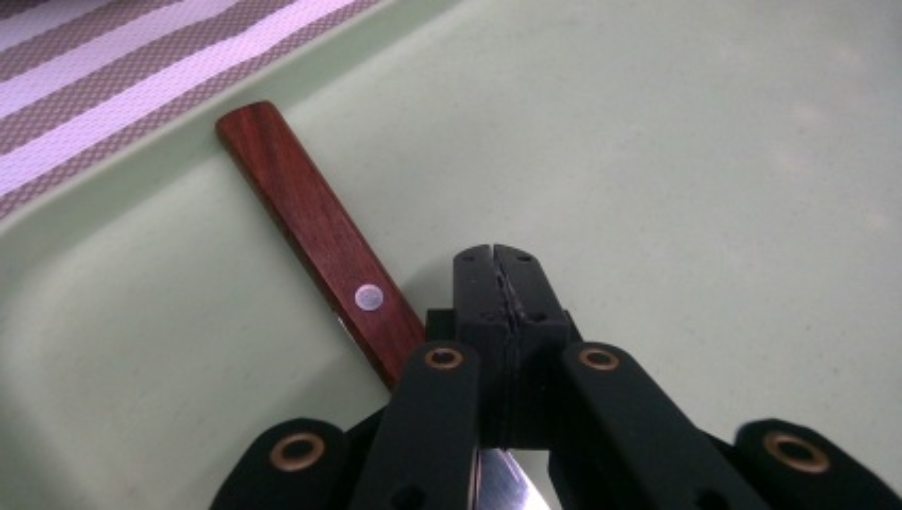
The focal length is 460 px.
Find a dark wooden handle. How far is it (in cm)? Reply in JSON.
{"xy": [309, 230], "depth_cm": 11.1}
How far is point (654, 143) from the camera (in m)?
0.147
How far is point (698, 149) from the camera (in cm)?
14.9
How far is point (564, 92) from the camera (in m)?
0.152
